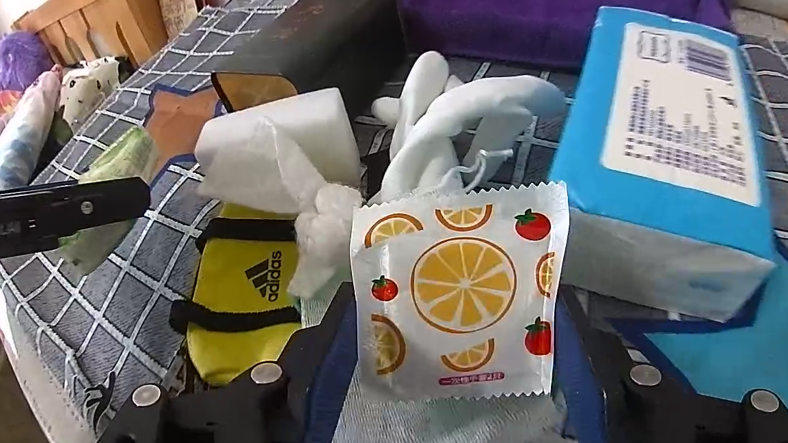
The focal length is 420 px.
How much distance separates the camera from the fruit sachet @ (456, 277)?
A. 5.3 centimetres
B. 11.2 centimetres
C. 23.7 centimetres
B. 11.2 centimetres
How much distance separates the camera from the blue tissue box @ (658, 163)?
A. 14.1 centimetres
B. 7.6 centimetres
A. 14.1 centimetres
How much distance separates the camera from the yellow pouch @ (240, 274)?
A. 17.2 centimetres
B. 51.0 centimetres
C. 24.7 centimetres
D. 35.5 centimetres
A. 17.2 centimetres
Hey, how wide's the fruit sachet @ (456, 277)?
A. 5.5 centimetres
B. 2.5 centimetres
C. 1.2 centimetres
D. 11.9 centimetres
A. 5.5 centimetres
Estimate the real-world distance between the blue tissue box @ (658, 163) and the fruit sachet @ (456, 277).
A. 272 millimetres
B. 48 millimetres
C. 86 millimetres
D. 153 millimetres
C. 86 millimetres
